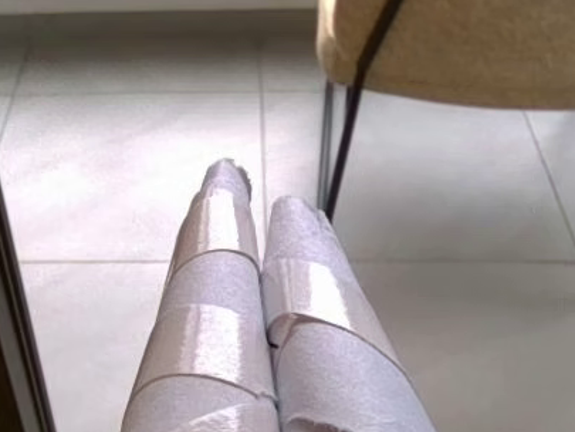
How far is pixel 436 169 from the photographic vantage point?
5.933ft

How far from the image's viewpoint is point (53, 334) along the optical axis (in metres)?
1.51

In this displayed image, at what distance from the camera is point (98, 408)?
1.41m

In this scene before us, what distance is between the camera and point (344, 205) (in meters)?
1.74

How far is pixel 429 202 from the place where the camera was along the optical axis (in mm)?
1746

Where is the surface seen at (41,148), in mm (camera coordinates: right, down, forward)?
(-507, -136, 1861)

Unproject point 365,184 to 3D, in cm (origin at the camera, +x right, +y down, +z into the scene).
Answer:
(13.7, -5.5, 178.7)

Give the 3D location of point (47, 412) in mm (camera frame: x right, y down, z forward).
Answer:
(-255, 207, 937)

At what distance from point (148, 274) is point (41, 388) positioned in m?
0.71

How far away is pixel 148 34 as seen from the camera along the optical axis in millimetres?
2166

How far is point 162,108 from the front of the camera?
6.465 ft

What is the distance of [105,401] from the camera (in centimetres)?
142.0

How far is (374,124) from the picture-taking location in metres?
1.91
